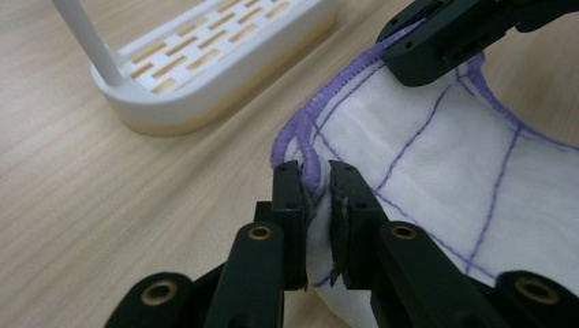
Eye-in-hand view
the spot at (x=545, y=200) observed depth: 12.0 cm
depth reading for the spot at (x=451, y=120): 14.7 cm
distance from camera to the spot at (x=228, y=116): 15.8 cm
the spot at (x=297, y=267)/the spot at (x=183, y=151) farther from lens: the spot at (x=183, y=151)
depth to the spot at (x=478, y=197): 12.2 cm
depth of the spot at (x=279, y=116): 15.9 cm
